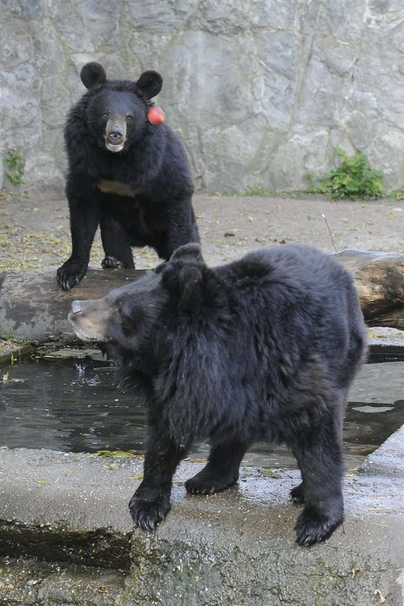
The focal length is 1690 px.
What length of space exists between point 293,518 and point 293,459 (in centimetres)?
226

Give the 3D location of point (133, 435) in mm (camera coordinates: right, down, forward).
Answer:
(-352, 679, 8687)

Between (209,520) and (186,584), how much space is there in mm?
266

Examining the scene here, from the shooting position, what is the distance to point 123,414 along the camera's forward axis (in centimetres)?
934

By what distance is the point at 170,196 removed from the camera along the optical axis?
436 inches

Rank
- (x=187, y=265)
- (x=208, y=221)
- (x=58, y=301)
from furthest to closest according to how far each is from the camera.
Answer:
1. (x=208, y=221)
2. (x=58, y=301)
3. (x=187, y=265)

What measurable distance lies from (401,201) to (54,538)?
15.6 meters

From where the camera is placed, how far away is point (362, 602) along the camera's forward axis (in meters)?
5.33

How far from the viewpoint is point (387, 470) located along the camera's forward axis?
6687 mm

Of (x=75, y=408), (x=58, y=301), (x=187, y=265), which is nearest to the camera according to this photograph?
(x=187, y=265)

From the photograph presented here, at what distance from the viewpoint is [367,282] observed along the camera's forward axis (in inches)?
400

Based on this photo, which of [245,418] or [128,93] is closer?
[245,418]

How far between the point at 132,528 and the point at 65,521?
0.84 feet

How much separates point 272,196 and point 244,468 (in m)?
14.9

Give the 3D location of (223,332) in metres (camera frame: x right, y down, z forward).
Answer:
(0.07, 0.09, 5.45)

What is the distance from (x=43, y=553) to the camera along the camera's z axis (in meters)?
6.05

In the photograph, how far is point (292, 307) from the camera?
5512 mm

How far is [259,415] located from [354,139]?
16.3 meters

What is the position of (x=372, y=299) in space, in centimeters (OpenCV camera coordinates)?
(102, -2, 1017)

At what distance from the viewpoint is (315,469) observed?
5547mm

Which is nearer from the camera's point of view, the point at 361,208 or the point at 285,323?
the point at 285,323

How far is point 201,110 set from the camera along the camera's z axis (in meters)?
21.5

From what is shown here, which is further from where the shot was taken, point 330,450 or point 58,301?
point 58,301
